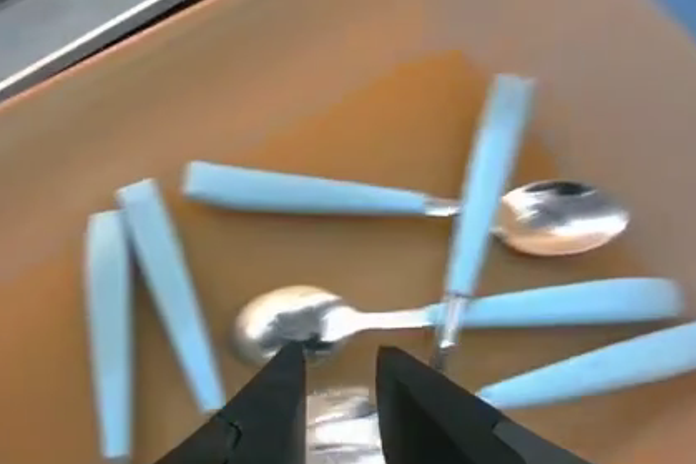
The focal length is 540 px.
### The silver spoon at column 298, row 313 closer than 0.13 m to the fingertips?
yes

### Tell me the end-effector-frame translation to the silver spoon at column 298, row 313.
left: 0.009 m / down: 0.022 m / forward: 0.077 m

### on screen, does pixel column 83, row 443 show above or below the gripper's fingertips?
below

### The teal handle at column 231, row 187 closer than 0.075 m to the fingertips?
no

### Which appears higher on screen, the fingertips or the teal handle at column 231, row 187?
the teal handle at column 231, row 187

